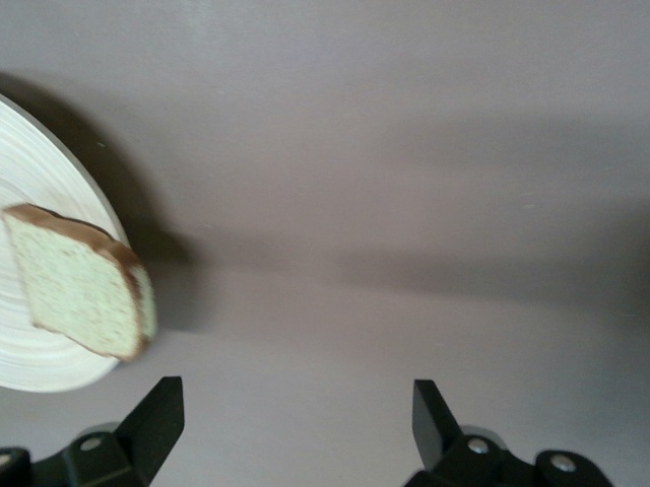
What sideways direction in this view does the plate @ x=42, y=175 need to be moved for it to be in line with the gripper?
Options: right | left
Answer: right
Would moving the gripper ahead by 20 centimeters leave its fingertips short of the bread?
Options: No | Yes
Answer: No
To reach the plate @ x=42, y=175, which vertical direction in the picture must the bread travel?
Options: down | up
Answer: up
Gripper needs to line up with the bread. Right or left?
Options: right | left
Answer: left
